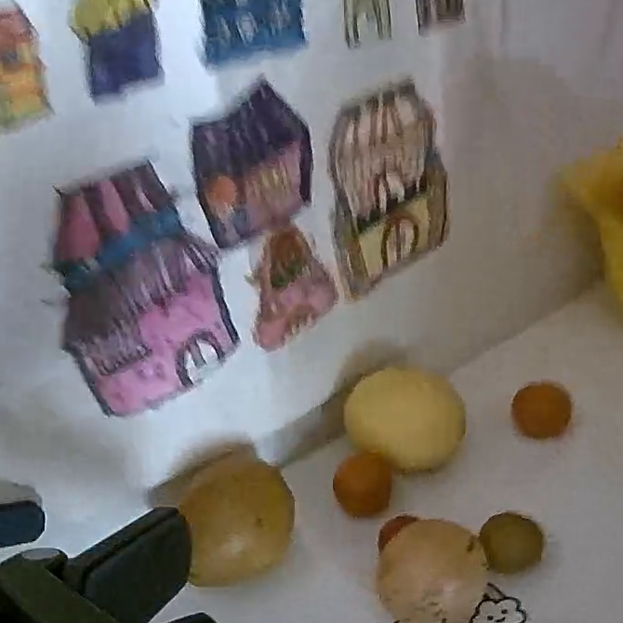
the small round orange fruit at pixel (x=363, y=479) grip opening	2.9 cm
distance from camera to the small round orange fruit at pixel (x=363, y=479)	34.0 cm
